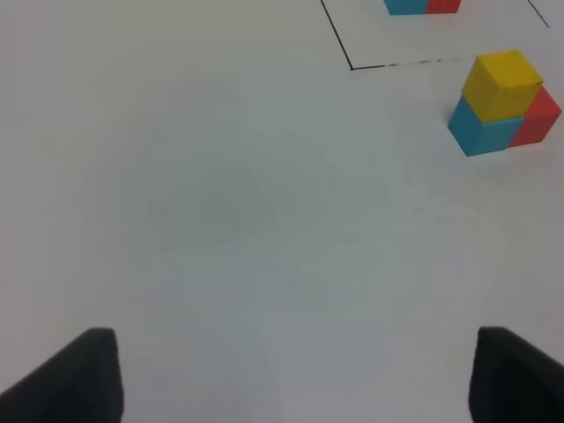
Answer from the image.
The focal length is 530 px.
Tell me whether the yellow cube at <502, 85> sits left of the fingers. (Y/N) N
Is the gripper to the left of the red cube at <543, 112> in the image? (Y/N) Y
Would you say the small cyan-blue plain cube at <477, 137> is less than 54 cm from the gripper's fingertips? (Y/N) Y
